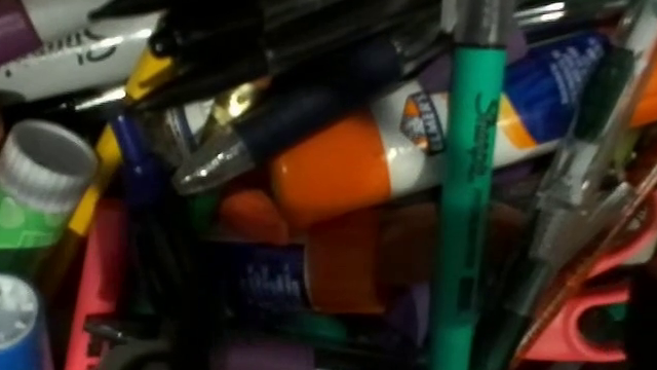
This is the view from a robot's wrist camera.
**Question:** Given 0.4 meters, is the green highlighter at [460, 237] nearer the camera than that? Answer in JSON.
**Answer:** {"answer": true}

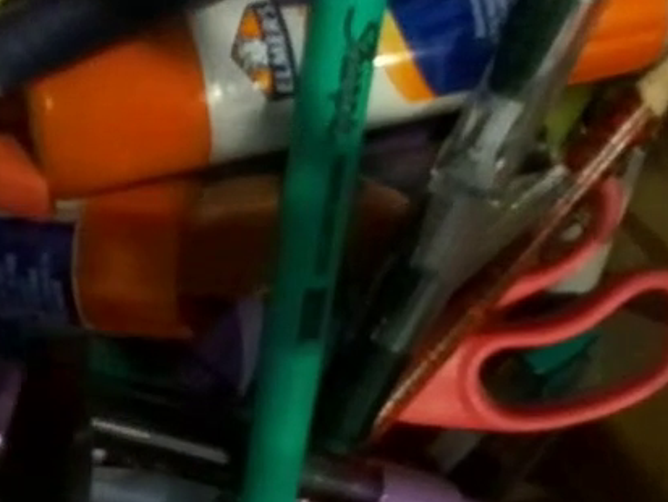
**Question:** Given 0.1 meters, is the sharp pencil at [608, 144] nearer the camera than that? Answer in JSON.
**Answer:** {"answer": false}

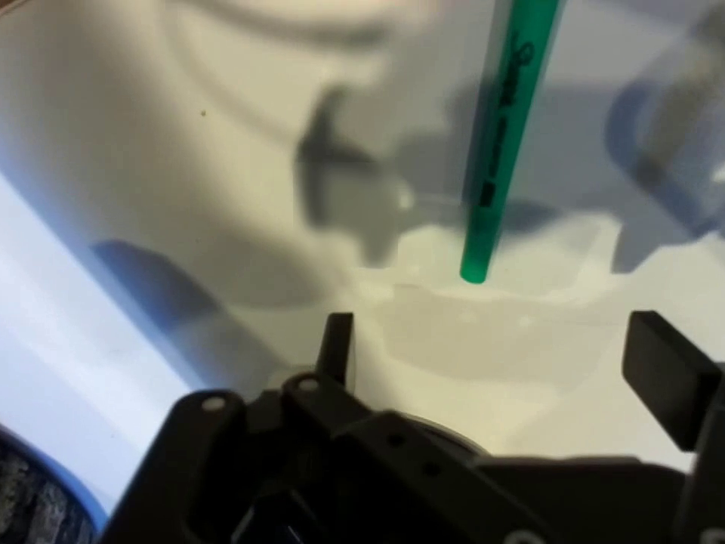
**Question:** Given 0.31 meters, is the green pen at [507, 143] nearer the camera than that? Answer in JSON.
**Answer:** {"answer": true}

